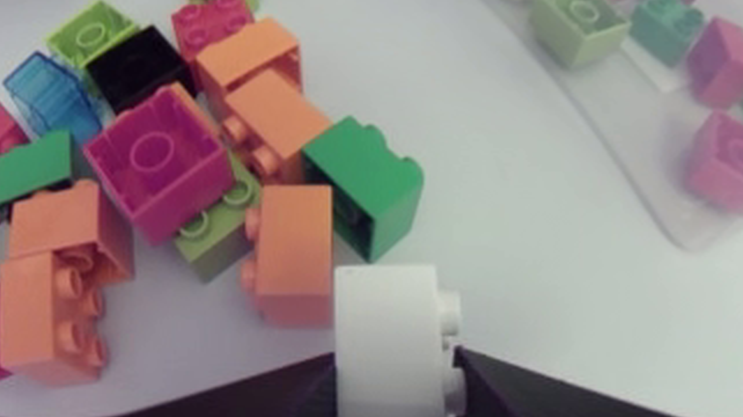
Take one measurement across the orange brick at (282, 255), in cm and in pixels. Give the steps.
True span ≈ 2.0 cm
Opposite edges: (253, 255), (332, 255)
Span in the image = 332 − 253 = 79 px
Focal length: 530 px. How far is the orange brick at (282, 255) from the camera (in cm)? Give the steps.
Depth = focal length × true span ÷ span in the image = 530 × 2.0 ÷ 79 = 13.4 cm
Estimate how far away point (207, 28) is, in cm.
17.7
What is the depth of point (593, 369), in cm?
15.9
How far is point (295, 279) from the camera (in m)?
0.129
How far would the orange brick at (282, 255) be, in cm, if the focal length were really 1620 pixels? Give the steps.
Depth = focal length × true span ÷ span in the image = 1620 × 2.0 ÷ 79 = 41.0 cm
